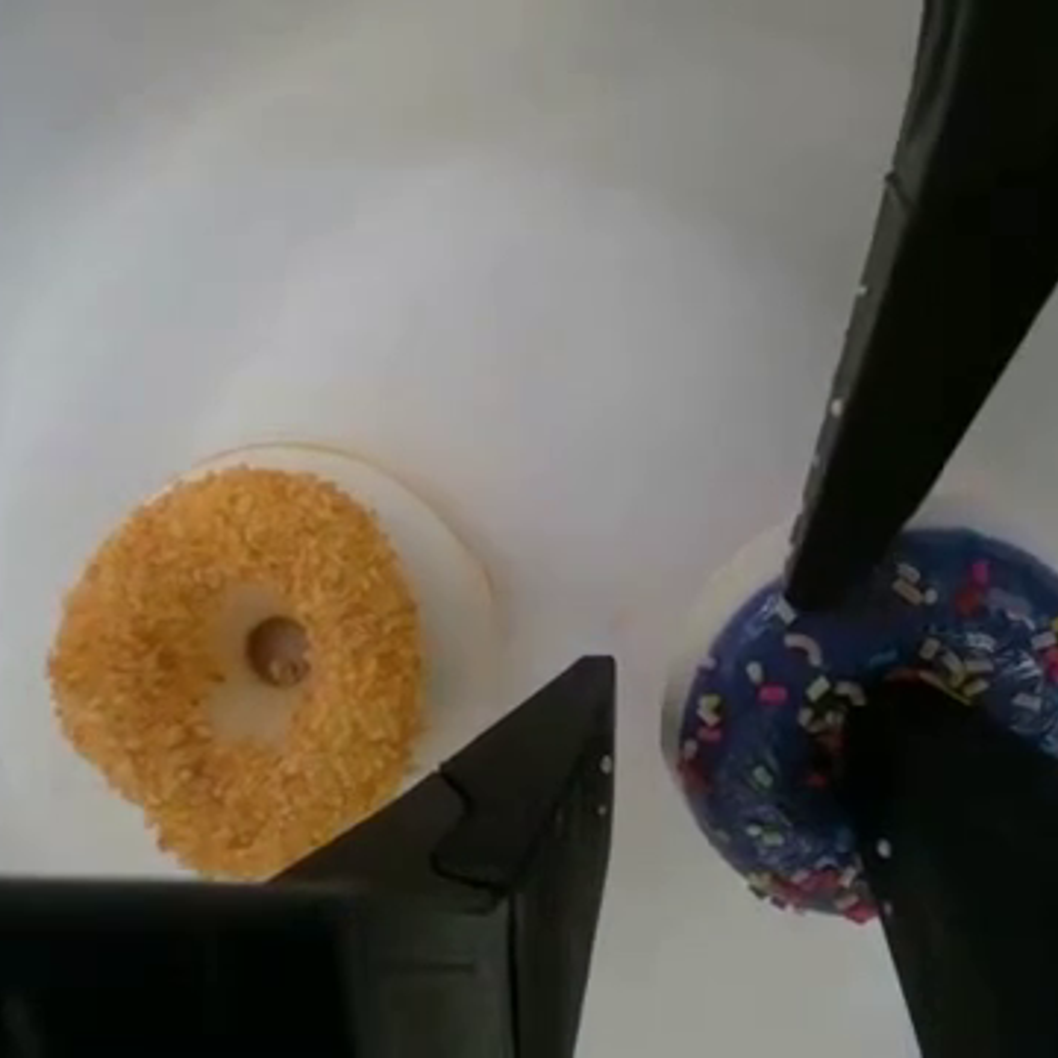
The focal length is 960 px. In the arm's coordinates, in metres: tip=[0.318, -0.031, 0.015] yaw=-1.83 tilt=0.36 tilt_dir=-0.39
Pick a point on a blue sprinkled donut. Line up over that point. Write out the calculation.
Blue sprinkled donut: at (965, 636)
Going straight down, the gripper lands at: (710, 705)
Offset right in the picture ~ 0.022 m
Offset up in the picture ~ 0.009 m
Picture right, in the arm's axes = (cos(yaw), sin(yaw)) = (cos(-1.83), sin(-1.83)) = (-0.256, -0.967)
Picture up, in the arm's axes = (-sin(yaw), cos(yaw)) = (0.967, -0.256)
Move = offset right * picture right + offset up * picture up = 0.022 * (-0.256, -0.967) + 0.009 * (0.967, -0.256) = (0.003, -0.024) m
Target = tip + move = (0.318, -0.031) + (0.003, -0.024) = (0.321, -0.055) m
Distance to move = sqrt(0.003**2 + (-0.024)**2) = 0.024 m
Lined up before moving (within 0.02 m)? 0.024 >= 0.02, so no
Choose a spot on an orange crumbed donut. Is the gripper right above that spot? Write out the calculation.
Orange crumbed donut: at (239, 662)
Going straight down, the gripper lands at: (710, 705)
Offset right in the picture ~ -0.050 m
Offset up in the picture ~ 0.006 m
Picture right, in the arm's axes = (cos(yaw), sin(yaw)) = (cos(-1.83), sin(-1.83)) = (-0.256, -0.967)
Picture up, in the arm's axes = (-sin(yaw), cos(yaw)) = (0.967, -0.256)
Move = offset right * picture right + offset up * picture up = -0.050 * (-0.256, -0.967) + 0.006 * (0.967, -0.256) = (0.019, 0.047) m
Target = tip + move = (0.318, -0.031) + (0.019, 0.047) = (0.337, 0.016) m
Distance to move = sqrt(0.019**2 + 0.047**2) = 0.051 m
Lined up (within 0.02 m)? 0.051 >= 0.02, so no
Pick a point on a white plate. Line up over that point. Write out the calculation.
White plate: at (24, 239)
Going straight down, the gripper lands at: (710, 705)
Offset right in the picture ~ -0.080 m
Offset up in the picture ~ 0.054 m
Picture right, in the arm's axes = (cos(yaw), sin(yaw)) = (cos(-1.83), sin(-1.83)) = (-0.256, -0.967)
Picture up, in the arm's axes = (-sin(yaw), cos(yaw)) = (0.967, -0.256)
Move = offset right * picture right + offset up * picture up = -0.080 * (-0.256, -0.967) + 0.054 * (0.967, -0.256) = (0.073, 0.064) m
Target = tip + move = (0.318, -0.031) + (0.073, 0.064) = (0.391, 0.033) m
Distance to move = sqrt(0.073**2 + 0.064**2) = 0.097 m
Lined up before moving (within 0.02 m)? 0.097 >= 0.02, so no
